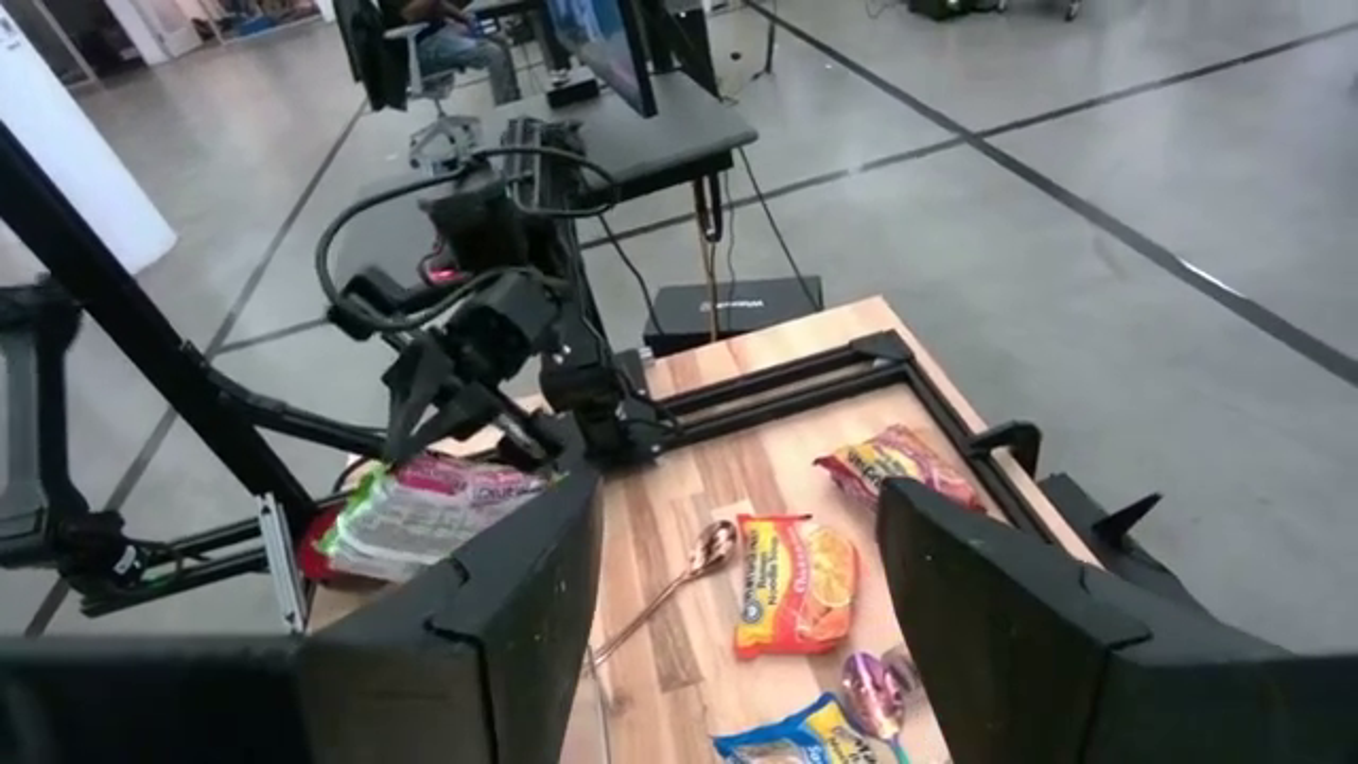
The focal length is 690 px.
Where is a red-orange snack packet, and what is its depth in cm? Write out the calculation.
Location: (798, 554)
Endpoints: (794, 652), (799, 516)
Size in pixels = sqrt((799 - 794)^2 + (652 - 516)^2) = 136 px
Physical size: about 13.1 cm
Distance from the camera = focal length * physical size / size in pixels = 690 * 13.1 / 136 = 66.5 cm
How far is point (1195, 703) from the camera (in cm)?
4.9
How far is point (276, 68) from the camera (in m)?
5.794
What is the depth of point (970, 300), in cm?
234.6
